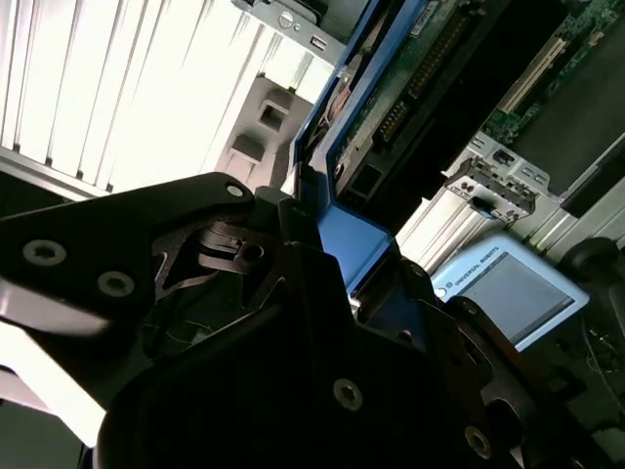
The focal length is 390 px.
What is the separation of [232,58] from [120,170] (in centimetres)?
21.1

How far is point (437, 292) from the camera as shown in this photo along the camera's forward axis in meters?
0.568

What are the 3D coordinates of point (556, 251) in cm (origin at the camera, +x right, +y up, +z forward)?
(36.6, -2.8, 57.3)

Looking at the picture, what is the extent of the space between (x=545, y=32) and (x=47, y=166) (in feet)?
1.876

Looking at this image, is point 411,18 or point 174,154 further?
point 174,154

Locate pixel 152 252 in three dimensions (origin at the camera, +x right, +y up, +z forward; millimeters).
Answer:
(-34, -4, 83)

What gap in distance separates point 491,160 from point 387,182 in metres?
0.227

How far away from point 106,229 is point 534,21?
4.67 inches

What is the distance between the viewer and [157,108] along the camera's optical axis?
0.461 m

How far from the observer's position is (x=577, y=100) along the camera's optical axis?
0.398m

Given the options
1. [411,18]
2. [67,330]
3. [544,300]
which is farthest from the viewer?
[544,300]

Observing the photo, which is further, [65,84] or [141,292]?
[65,84]

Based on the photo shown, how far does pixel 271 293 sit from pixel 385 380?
3.4 centimetres

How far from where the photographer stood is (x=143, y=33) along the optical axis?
0.418m

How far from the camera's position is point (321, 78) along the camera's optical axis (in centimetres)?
44.2

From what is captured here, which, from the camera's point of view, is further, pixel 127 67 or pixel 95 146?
pixel 95 146

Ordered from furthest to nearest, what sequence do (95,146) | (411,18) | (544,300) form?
(544,300) → (95,146) → (411,18)

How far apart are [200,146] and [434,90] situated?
415mm

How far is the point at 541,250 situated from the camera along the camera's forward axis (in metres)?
0.570

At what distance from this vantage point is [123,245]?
0.074m

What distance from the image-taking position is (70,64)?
436mm

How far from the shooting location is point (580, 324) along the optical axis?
171.7 centimetres

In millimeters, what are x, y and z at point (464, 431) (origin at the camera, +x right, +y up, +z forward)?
(29, -38, 73)
